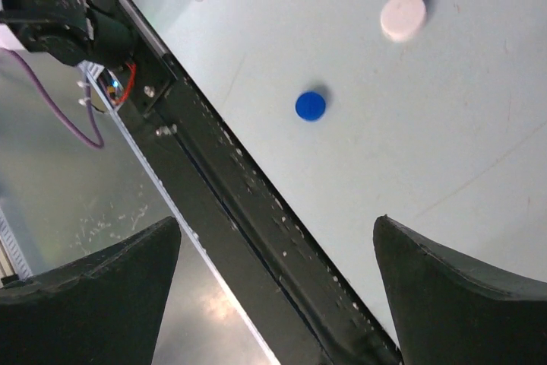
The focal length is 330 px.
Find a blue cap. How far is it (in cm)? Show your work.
Position in the image: (311, 102)
Endpoints: (297, 99), (324, 112)
Size in the image = sqrt((324 - 297)**2 + (112 - 99)**2) = 30 px
Real size ~ 3.1 cm
Depth = focal length * real size / size in the image = 330 * 3.1 / 30 = 34.1 cm
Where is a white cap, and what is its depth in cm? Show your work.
Position in the image: (403, 18)
Endpoints: (381, 21), (425, 21)
Size in the image = 425 - 381 = 44 px
Real size ~ 3.8 cm
Depth = focal length * real size / size in the image = 330 * 3.8 / 44 = 28.5 cm
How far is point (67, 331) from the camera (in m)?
0.071
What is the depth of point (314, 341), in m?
0.351
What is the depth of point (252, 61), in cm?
37.5
